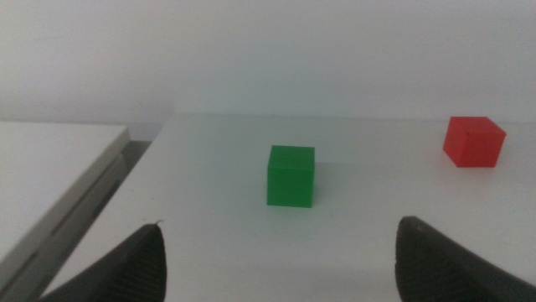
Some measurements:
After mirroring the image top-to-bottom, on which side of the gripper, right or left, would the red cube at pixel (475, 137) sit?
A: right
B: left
A

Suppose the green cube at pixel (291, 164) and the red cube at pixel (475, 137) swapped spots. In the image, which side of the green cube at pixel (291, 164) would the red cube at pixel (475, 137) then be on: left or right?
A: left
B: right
A

